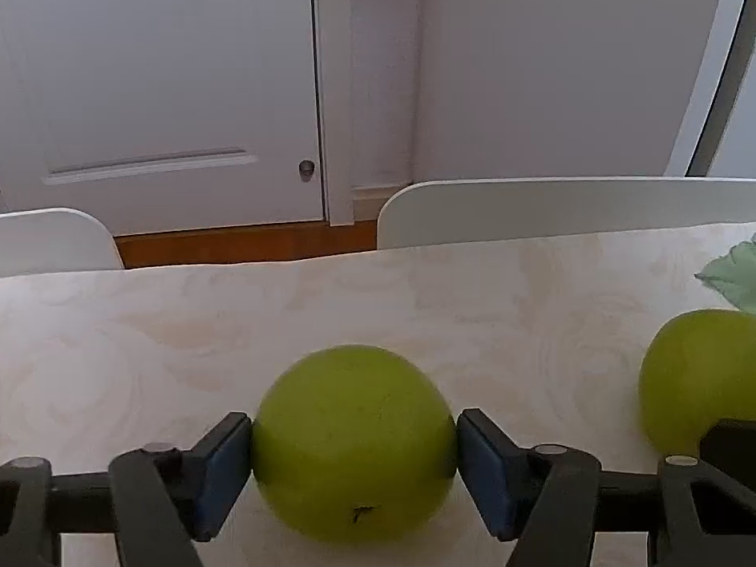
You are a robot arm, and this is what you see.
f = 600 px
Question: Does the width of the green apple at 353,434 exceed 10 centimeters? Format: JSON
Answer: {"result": false}

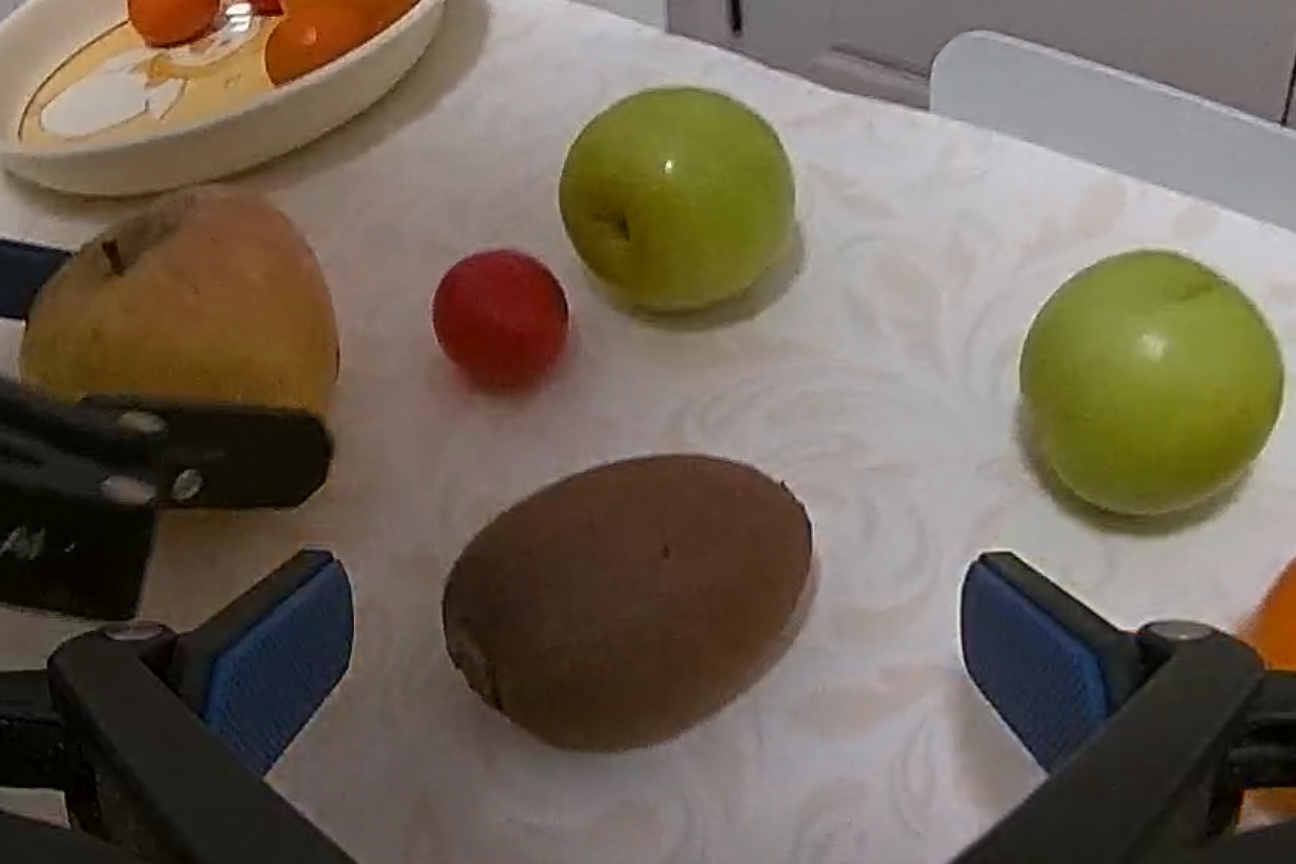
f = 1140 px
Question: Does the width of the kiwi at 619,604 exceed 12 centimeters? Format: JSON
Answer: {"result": false}

